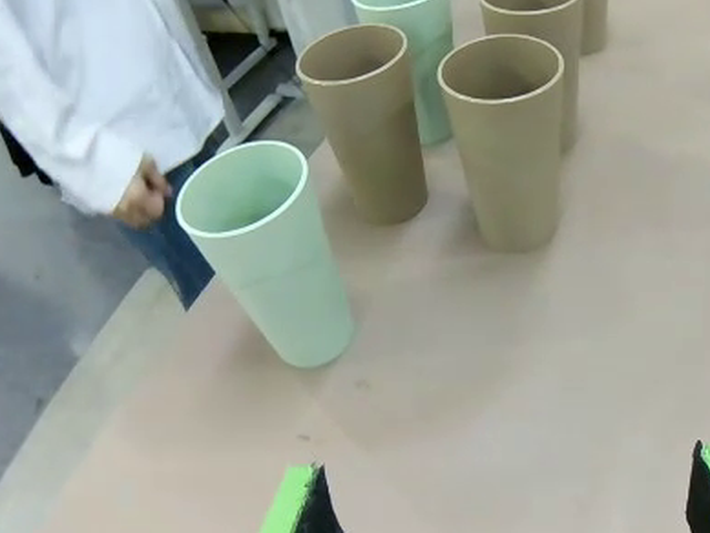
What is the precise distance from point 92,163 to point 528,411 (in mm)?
518

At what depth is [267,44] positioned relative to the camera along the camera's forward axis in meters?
2.804

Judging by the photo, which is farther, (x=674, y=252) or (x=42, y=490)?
(x=42, y=490)

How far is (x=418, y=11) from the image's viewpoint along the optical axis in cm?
54.0

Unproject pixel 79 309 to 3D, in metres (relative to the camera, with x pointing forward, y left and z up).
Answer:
(1.987, 0.881, -0.132)

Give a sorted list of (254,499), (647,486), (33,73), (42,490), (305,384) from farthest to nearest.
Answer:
1. (42,490)
2. (33,73)
3. (305,384)
4. (254,499)
5. (647,486)

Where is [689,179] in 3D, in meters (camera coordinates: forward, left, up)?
(0.535, -0.296, 0.079)

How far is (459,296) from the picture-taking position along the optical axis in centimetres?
51.5

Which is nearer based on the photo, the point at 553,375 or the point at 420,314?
the point at 553,375

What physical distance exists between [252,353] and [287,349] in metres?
0.052

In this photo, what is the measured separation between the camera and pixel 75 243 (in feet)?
7.293

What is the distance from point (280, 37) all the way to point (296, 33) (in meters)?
0.617

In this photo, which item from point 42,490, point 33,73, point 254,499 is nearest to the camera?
point 254,499

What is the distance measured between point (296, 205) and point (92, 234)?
6.713ft

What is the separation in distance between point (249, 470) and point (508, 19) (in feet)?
1.297

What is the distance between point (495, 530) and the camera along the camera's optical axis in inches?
15.11

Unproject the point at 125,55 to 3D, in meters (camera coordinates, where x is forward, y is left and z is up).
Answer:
(0.736, 0.280, 0.249)

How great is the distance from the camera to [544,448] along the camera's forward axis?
16.20 inches

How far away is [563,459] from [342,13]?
2.019 meters

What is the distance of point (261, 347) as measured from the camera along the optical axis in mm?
531

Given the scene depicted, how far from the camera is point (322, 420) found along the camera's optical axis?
18.52 inches

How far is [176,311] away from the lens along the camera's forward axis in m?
1.867

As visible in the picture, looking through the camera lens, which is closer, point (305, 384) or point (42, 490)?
point (305, 384)
